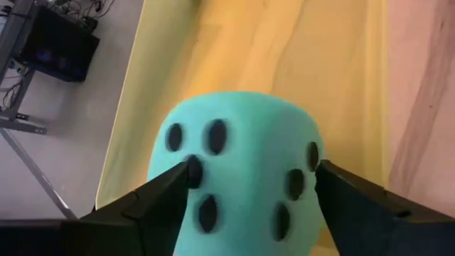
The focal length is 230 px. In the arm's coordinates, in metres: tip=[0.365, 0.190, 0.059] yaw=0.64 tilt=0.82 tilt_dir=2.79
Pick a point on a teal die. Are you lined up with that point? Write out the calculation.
Teal die: pixel (242, 167)
Where the gripper would land, going straight down: (250, 170)
Gap right in the picture ≈ 0.004 m
Gap up in the picture ≈ -0.002 m
Picture right, in the arm's axes = (cos(yaw), sin(yaw)) = (cos(0.64), sin(0.64)) = (0.802, 0.597)
Picture up, in the arm's axes = (-sin(yaw), cos(yaw)) = (-0.597, 0.802)
Move = gap right * picture right + gap up * picture up = 0.004 * (0.802, 0.597) + (-0.002) * (-0.597, 0.802) = (0.004, 0.001) m
Target = tip + move = (0.365, 0.190) + (0.004, 0.001) = (0.369, 0.191) m
Length of the move = sqrt(0.004^2 + 0.001^2) = 0.004 m
Lined up (within 0.02 m)? 0.004 < 0.02, so yes
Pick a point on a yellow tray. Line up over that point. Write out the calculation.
Yellow tray: pixel (285, 49)
Where the gripper would land, going straight down: (250, 170)
Gap right in the picture ≈ 0.002 m
Gap up in the picture ≈ 0.113 m
Picture right, in the arm's axes = (cos(yaw), sin(yaw)) = (cos(0.64), sin(0.64)) = (0.802, 0.597)
Picture up, in the arm's axes = (-sin(yaw), cos(yaw)) = (-0.597, 0.802)
Move = gap right * picture right + gap up * picture up = 0.002 * (0.802, 0.597) + 0.113 * (-0.597, 0.802) = (-0.066, 0.092) m
Target = tip + move = (0.365, 0.190) + (-0.066, 0.092) = (0.299, 0.282) m
Length of the move = sqrt((-0.066)^2 + 0.092^2) = 0.113 m
Lined up to begin with (within 0.02 m)? 0.113 >= 0.02, so no
